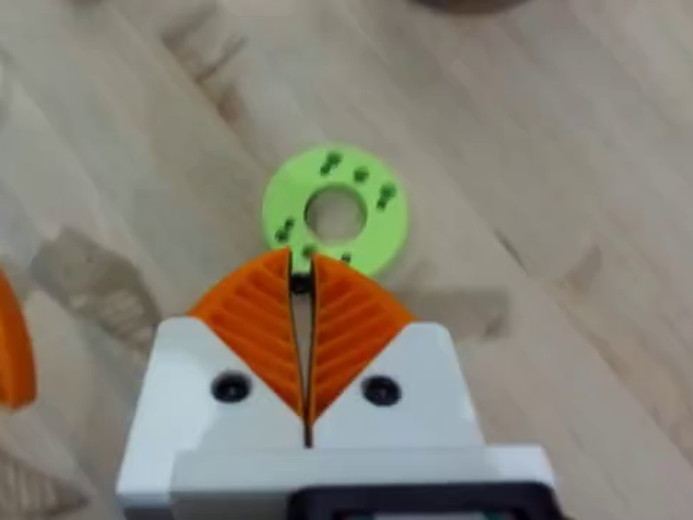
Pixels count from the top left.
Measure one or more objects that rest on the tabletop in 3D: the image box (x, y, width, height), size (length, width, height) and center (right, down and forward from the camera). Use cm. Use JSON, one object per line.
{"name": "green plastic ring", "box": [263, 146, 146, 130], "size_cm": [8.5, 7.7, 2.0], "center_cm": [-0.7, -3.0, 32.9]}

